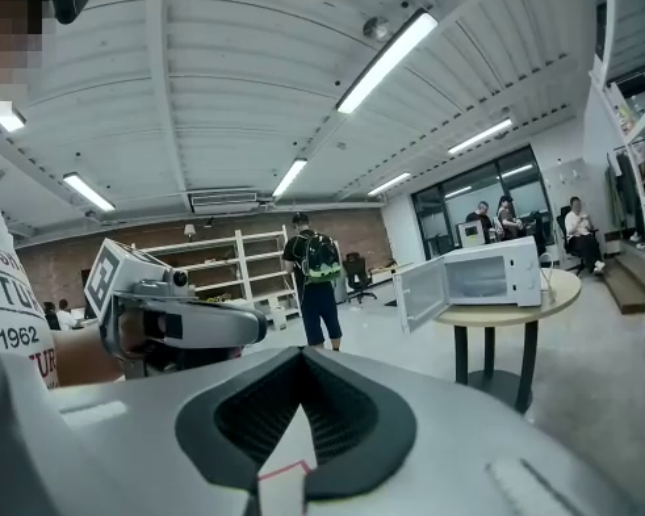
The surface at (221, 210) vs the surface at (226, 107): is the first one nearer the camera? Reply YES or NO.
NO
Is the surface at (195, 260) at less than 5.3 metres from the camera? Reply YES or NO.
YES
Let me know whether the surface at (418, 307) is farther from the camera than 0.5 metres. Reply YES or NO.
YES
Range to the surface at (305, 92)?
1.91 metres
is the surface at (403, 349) nearer to camera compared to the surface at (199, 225)
Reply YES or NO.
YES
